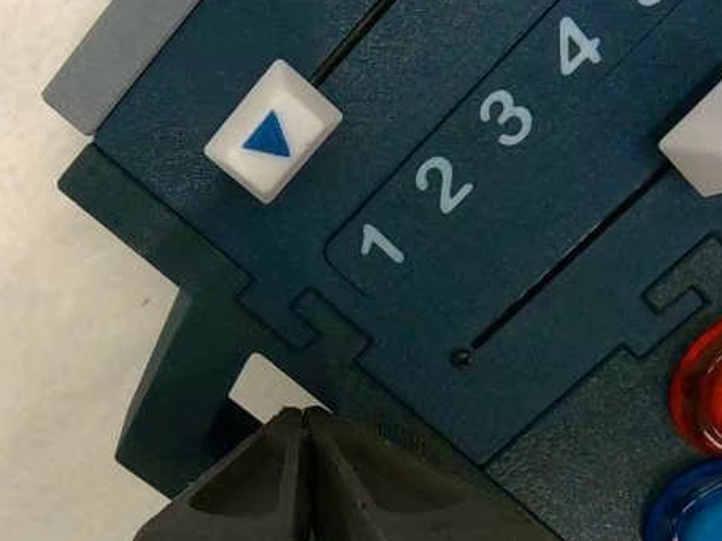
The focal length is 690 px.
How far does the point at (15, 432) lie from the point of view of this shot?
That's 0.219 m.
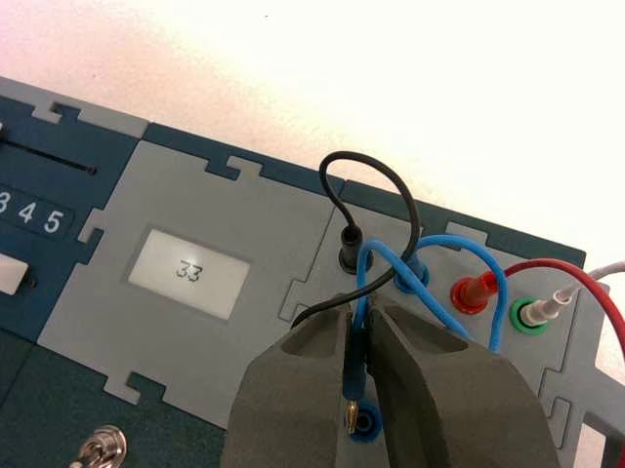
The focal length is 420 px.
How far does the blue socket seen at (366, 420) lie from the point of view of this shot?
That's 0.152 m.
